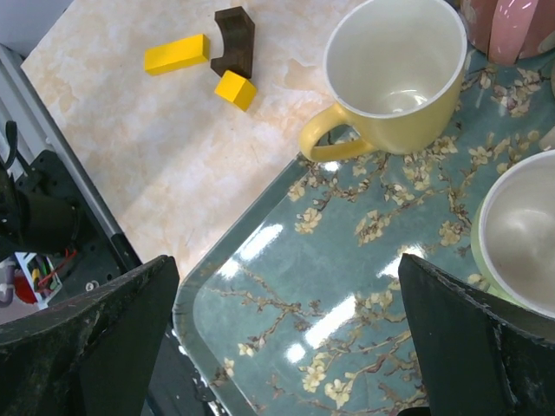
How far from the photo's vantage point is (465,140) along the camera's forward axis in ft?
0.928

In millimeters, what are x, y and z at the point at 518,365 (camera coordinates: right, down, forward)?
(46, 30, 69)

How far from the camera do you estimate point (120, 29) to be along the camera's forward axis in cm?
45.5

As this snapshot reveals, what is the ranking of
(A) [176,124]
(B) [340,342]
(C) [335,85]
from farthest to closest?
(A) [176,124] → (B) [340,342] → (C) [335,85]

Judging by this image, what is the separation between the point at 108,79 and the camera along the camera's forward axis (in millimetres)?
450

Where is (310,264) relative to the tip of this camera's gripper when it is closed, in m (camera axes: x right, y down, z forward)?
(0.024, 0.026, 0.168)

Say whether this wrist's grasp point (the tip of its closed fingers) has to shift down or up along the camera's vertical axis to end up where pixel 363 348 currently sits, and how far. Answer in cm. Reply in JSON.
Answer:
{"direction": "down", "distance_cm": 8.9}

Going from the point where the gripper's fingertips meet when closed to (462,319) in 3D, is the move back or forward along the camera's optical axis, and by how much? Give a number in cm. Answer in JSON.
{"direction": "back", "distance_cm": 5.7}

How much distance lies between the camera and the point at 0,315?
453 millimetres

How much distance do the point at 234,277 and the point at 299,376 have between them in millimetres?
101

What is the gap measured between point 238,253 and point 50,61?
0.375 metres

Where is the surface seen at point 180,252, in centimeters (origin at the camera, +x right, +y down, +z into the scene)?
(-9.5, 4.4, 37.5)

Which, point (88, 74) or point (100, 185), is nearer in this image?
point (100, 185)

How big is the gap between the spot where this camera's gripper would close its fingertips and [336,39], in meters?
0.152

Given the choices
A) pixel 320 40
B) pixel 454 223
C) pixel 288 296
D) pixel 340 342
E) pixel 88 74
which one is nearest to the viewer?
pixel 454 223

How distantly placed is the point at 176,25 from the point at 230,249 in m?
0.262

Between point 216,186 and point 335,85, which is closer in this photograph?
point 335,85

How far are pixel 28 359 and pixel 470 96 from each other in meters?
0.316

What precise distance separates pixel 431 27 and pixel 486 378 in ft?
0.683

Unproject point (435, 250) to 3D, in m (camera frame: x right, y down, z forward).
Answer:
(0.121, 0.032, 0.279)

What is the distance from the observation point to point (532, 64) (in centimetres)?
27.3

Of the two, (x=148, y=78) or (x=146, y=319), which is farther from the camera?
(x=148, y=78)

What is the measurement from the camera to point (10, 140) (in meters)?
0.416

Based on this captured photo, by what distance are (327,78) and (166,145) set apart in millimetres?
232

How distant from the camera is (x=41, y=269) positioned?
0.441m

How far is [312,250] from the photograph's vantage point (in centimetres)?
31.8

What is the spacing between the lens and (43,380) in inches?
2.83
